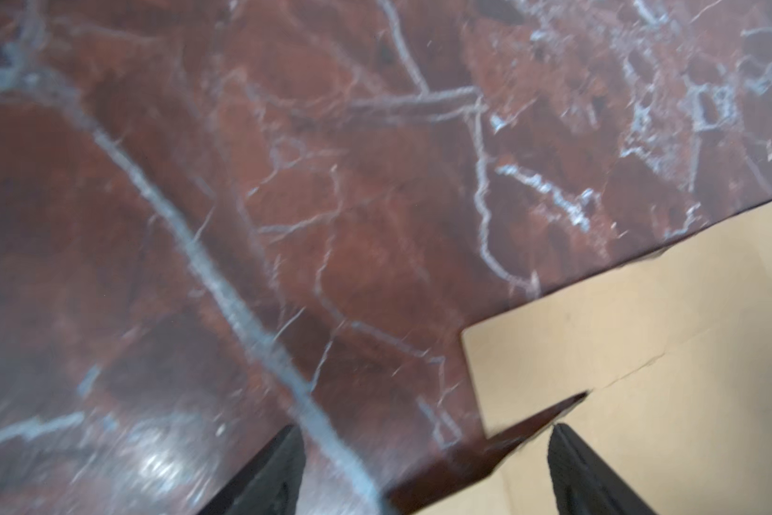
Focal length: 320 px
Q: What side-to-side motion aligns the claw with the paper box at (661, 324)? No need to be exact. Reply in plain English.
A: 13 cm right, roughly.
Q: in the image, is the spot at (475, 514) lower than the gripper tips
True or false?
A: True.
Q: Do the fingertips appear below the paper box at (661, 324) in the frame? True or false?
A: True.
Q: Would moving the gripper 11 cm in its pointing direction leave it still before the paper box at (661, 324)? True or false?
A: False
